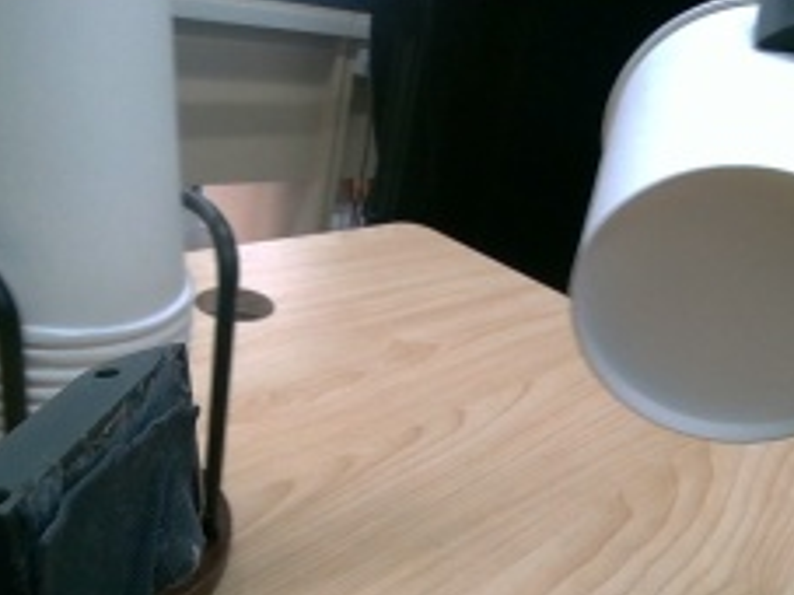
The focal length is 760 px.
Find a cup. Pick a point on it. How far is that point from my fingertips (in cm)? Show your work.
Where the fingertips would meet: at (513, 414), depth ≈ 11.2 cm
Cup: at (753, 250), depth ≈ 14.0 cm
Ahead = object depth - fingertip depth = 14.0 - 11.2 = 2.8 cm
Right of the fingertips ≈ 4.7 cm
Down from the fingertips ≈ -2.9 cm
Straight-line distance = √(ahead² + right² + down²) = √(2.8² + 4.7² + (-2.9)²) = 6.2 cm
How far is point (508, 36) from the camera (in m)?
1.393
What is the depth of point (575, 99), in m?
1.317
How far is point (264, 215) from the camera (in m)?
2.110
